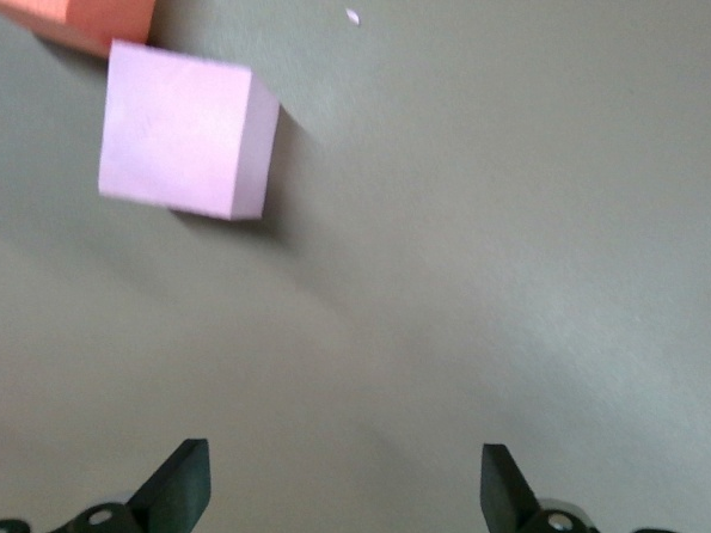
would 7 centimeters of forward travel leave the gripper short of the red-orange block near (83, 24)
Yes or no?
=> no
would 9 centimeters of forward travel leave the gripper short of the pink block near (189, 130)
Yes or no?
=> no
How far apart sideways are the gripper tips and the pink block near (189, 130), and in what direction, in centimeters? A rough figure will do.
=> left by 7 centimeters
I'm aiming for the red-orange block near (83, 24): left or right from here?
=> left
